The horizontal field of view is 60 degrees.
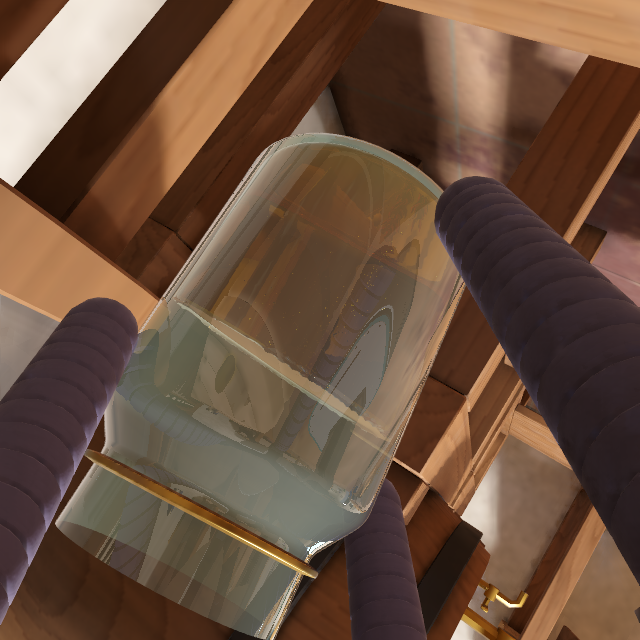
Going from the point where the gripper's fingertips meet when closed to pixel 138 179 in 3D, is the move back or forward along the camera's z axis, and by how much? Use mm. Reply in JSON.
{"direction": "forward", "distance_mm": 184}

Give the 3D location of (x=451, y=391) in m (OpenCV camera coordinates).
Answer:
(0.124, 0.067, 0.516)

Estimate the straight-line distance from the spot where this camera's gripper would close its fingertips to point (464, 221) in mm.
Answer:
56

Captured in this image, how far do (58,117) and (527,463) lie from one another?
226.6cm

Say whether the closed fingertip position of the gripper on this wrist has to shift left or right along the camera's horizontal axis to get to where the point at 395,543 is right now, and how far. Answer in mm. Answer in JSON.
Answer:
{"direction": "right", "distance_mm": 20}

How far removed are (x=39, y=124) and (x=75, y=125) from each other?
0.450 m

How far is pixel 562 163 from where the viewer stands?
574 mm

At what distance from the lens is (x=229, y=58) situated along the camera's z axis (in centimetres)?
33.8

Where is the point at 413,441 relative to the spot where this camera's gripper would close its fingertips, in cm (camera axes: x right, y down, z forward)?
(8.8, 10.5, 36.8)

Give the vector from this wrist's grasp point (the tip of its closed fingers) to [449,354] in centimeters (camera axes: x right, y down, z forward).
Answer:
(12.7, 2.6, 39.3)

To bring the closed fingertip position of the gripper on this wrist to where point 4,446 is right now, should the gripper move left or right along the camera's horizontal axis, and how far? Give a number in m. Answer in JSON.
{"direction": "left", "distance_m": 0.047}

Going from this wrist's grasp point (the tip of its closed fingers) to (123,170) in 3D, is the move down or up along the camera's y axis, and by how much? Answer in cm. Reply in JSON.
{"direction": "up", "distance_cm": 9.3}

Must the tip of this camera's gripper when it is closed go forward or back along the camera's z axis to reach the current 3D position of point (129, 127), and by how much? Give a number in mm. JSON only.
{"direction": "forward", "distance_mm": 167}

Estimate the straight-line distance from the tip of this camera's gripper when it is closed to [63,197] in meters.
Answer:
0.226

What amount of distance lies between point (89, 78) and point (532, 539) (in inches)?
91.03

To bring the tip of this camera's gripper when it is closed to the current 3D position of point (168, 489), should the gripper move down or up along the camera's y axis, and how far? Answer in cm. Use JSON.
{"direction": "down", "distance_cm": 2.6}

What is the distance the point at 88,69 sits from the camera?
28.04 inches

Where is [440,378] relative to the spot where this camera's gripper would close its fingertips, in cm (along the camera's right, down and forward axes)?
(11.7, 4.9, 38.7)

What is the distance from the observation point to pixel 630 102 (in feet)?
1.897

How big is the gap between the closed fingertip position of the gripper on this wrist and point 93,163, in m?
0.227
